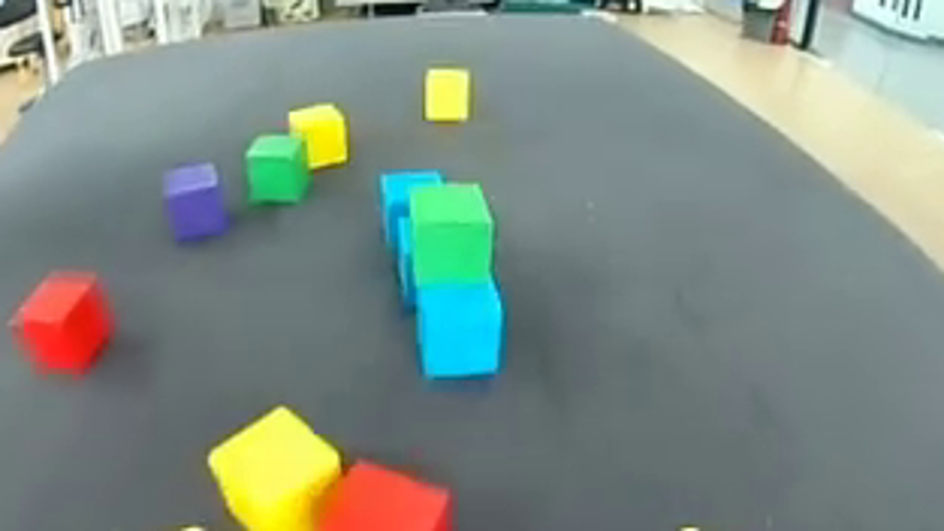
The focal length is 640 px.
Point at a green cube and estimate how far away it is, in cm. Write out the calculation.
Pixel: (450, 215)
Opposite edges: (452, 185), (452, 282)
Apparent size = 282 - 185 = 97 px
Physical size ≈ 3.8 cm
Depth = focal length × physical size / apparent size = 640 × 3.8 / 97 = 25.1 cm
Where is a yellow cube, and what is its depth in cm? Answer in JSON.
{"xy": [275, 472], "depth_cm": 17.7}
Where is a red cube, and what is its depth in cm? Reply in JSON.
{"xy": [390, 520], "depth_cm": 16.7}
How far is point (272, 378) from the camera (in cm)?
25.0
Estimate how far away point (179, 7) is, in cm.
238.7
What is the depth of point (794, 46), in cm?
385.5
